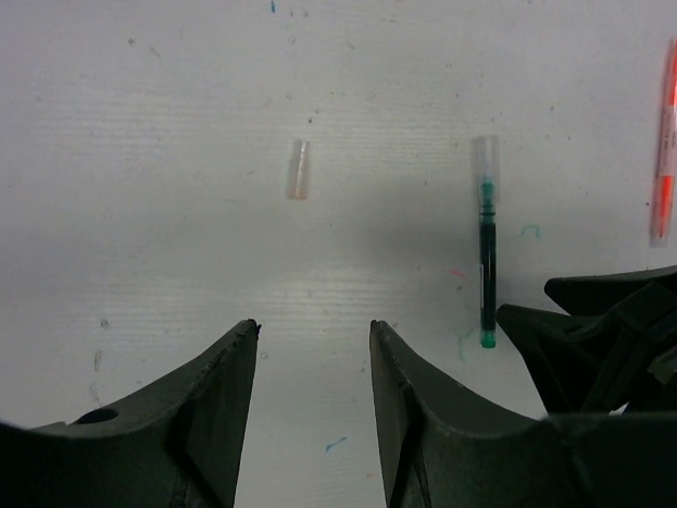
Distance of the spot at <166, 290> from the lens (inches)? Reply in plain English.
The distance from the camera to the spot at <166, 290> is 9.6 in.
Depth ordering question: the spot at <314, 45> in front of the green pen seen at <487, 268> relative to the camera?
yep
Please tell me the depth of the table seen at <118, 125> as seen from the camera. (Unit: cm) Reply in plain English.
In this image, the depth of the table seen at <118, 125> is roughly 22.7 cm.
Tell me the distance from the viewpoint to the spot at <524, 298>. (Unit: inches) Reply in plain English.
From the lens, the spot at <524, 298> is about 11.6 in away.
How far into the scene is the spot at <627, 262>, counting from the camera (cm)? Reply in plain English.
The spot at <627, 262> sits 31.0 cm from the camera.
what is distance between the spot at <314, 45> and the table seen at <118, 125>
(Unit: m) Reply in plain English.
Measured point to point, the spot at <314, 45> and the table seen at <118, 125> are 0.117 m apart.
